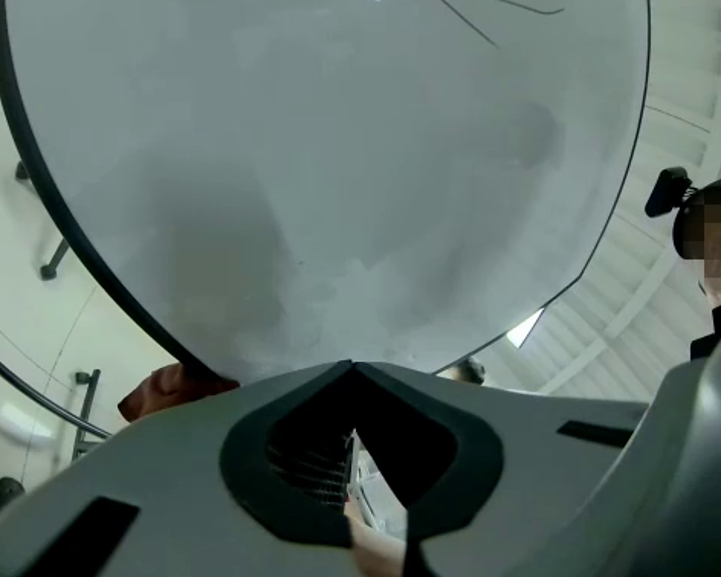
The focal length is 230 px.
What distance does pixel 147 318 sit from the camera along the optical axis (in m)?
0.199

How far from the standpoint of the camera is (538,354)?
2.349 m

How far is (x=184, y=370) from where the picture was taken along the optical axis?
10.52 inches

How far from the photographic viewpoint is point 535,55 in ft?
0.399

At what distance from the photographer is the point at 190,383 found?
264mm

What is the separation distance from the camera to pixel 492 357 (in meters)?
2.702

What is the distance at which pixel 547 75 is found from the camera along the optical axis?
5.45 inches

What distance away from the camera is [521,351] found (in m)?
2.631
